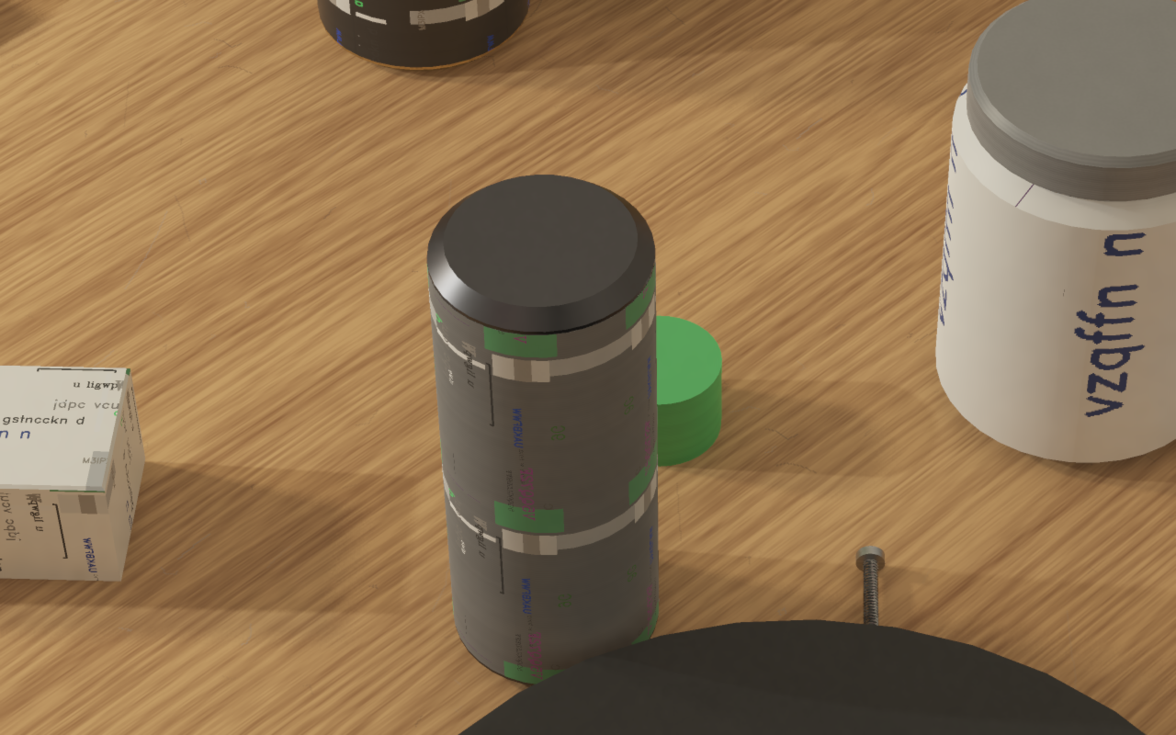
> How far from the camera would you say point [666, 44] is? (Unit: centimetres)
103.3
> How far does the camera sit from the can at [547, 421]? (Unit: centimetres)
78.0
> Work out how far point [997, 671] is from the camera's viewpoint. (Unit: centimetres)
83.0
